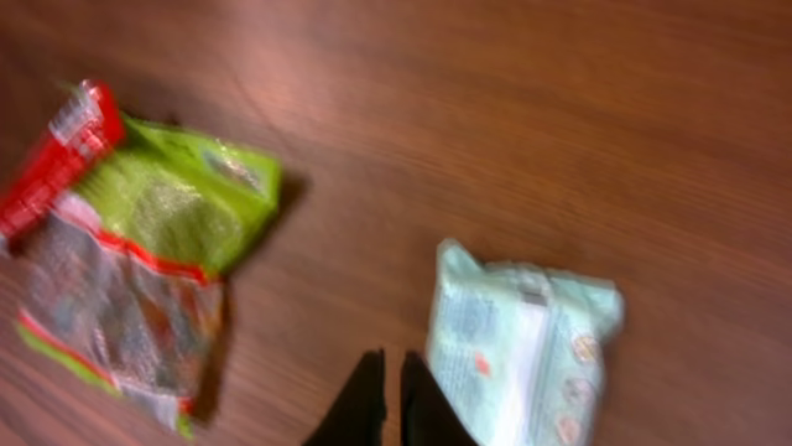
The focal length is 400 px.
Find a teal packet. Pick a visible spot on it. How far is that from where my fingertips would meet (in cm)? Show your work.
Where the fingertips would meet: at (391, 369), depth ≈ 9.5 cm
Teal packet: at (526, 317), depth ≈ 18.2 cm
Ahead = object depth − fingertip depth = 18.2 − 9.5 = 8.7 cm
Right of the fingertips ≈ 6.1 cm
Down from the fingertips ≈ 0.9 cm
Distance = √(ahead² + right² + down²) = √(8.7² + 6.1² + 0.9²) = 10.7 cm
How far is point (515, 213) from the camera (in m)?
0.208
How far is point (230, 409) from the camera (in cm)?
23.7
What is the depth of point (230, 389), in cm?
23.8
